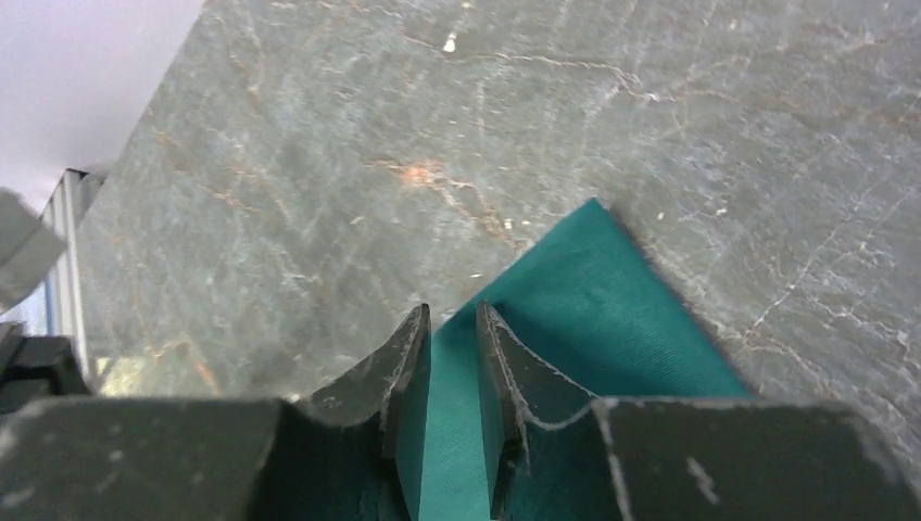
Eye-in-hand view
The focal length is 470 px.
> In which direction and by how much should the end effector translate sideways to align with the cloth seen at (583, 301)?
A: left by 4.0 cm B: right by 4.0 cm
B
> At what distance from the camera does the cloth seen at (583, 301) appear?
A: 14.3 cm B: 31.4 cm C: 68.8 cm
A
